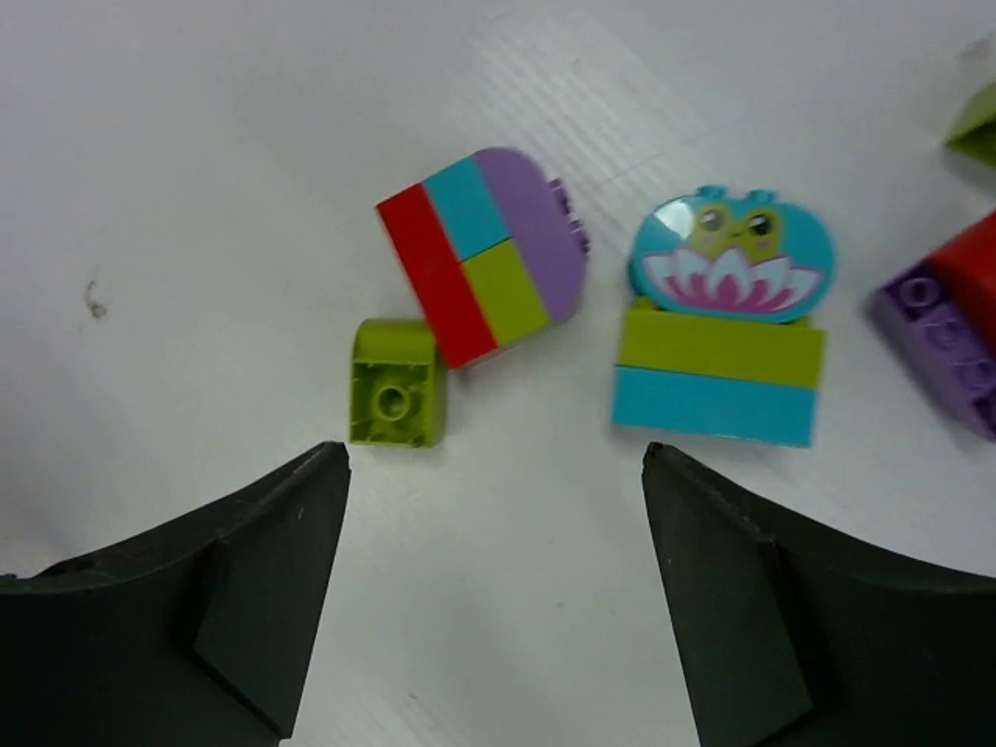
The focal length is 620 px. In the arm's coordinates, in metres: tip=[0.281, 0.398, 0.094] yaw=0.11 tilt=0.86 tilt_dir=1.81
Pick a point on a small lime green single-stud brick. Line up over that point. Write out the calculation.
Small lime green single-stud brick: at (399, 372)
Going straight down, the gripper lands at: (529, 423)
Offset right in the picture ≈ -0.046 m
Offset up in the picture ≈ 0.020 m
Picture right, in the arm's axes = (cos(yaw), sin(yaw)) = (cos(0.11), sin(0.11)) = (0.994, 0.110)
Picture up, in the arm's axes = (-sin(yaw), cos(yaw)) = (-0.110, 0.994)
Move = offset right × picture right + offset up × picture up = -0.046 × (0.994, 0.110) + 0.020 × (-0.110, 0.994) = (-0.048, 0.015) m
New position = tip + move = (0.281, 0.398) + (-0.048, 0.015) = (0.233, 0.413) m
Length of the move = √((-0.048)² + 0.015²) = 0.050 m
Already lined up (within 0.02 m)? 0.050 ≥ 0.02, so no
